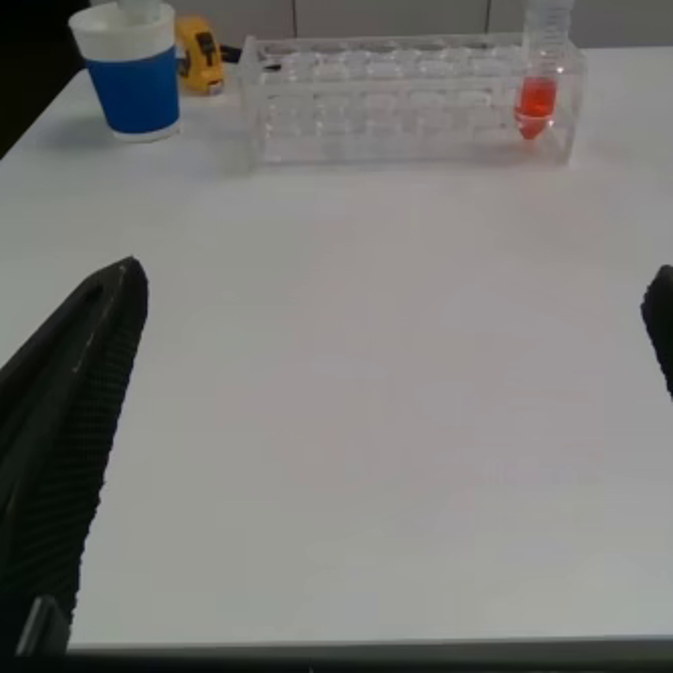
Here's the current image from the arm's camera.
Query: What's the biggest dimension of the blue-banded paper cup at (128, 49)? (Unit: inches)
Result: 3.9 in end to end.
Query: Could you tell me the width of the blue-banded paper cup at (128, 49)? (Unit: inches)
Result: I'd estimate 2.4 in.
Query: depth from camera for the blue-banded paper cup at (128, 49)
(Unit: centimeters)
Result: Maybe 47.5 cm.
